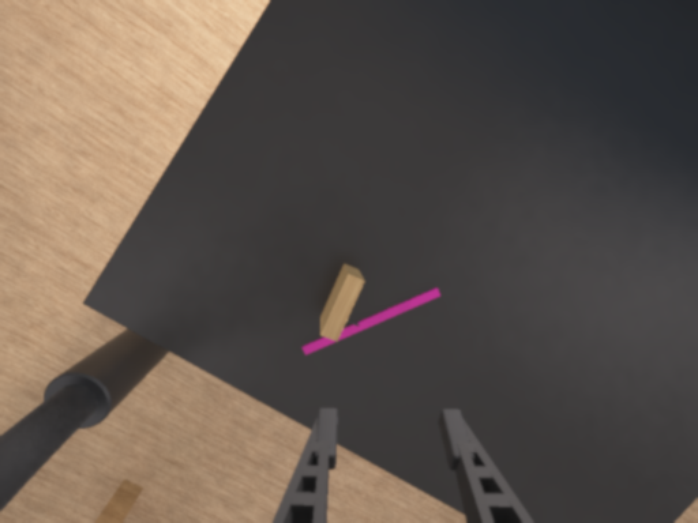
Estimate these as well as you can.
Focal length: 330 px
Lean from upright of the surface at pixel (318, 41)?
90°
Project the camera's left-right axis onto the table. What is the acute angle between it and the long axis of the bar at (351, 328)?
23°
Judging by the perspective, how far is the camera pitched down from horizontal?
78°
